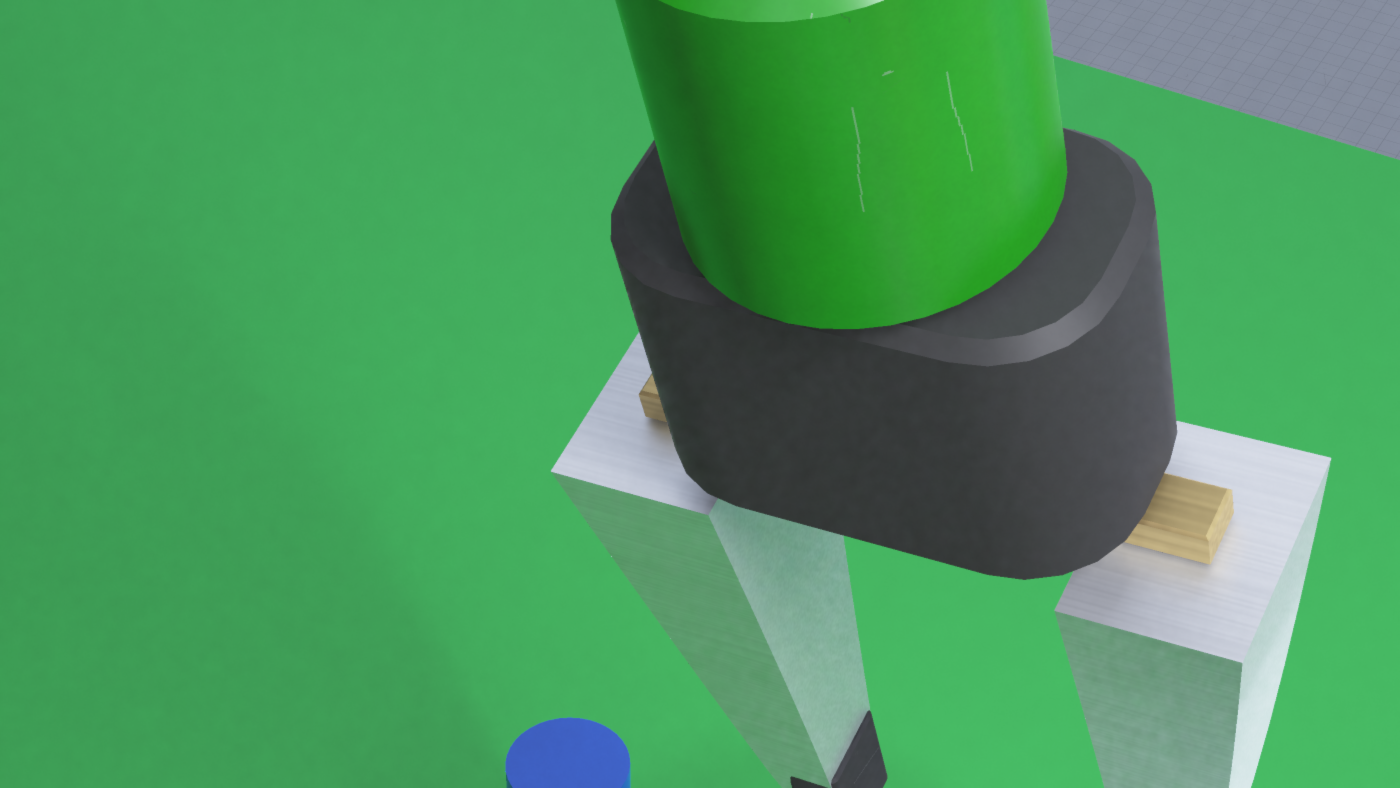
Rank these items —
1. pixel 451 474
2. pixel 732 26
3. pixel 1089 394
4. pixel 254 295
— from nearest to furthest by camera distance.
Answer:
pixel 732 26 < pixel 1089 394 < pixel 451 474 < pixel 254 295

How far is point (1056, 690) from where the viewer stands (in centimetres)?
85.1

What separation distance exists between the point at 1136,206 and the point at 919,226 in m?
0.035

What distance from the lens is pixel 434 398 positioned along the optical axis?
0.956 meters

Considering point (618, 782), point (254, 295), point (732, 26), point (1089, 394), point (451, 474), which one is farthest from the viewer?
point (254, 295)

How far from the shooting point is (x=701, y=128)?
31.2 cm

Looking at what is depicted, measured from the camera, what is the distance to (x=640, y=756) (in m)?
0.829

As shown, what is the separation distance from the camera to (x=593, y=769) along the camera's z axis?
657 millimetres

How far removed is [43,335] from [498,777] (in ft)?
0.895

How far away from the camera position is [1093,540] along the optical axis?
14.00 inches

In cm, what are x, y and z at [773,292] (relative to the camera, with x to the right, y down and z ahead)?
(0.9, -1.2, 32.9)

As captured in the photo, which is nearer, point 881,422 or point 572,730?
point 881,422

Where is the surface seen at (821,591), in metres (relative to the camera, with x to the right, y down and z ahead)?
(0.019, 0.031, 0.432)

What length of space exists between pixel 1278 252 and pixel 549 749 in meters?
0.463

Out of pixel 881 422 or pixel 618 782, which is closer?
pixel 881 422

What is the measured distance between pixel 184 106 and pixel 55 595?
279mm

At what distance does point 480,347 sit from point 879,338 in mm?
652

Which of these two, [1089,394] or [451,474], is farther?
[451,474]

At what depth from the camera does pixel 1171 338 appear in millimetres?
985

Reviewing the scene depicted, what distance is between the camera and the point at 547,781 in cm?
65.4

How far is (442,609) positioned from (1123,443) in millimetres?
549

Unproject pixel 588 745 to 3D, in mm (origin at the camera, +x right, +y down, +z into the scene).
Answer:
(-27, 85, 663)

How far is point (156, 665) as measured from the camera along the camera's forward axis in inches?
33.71
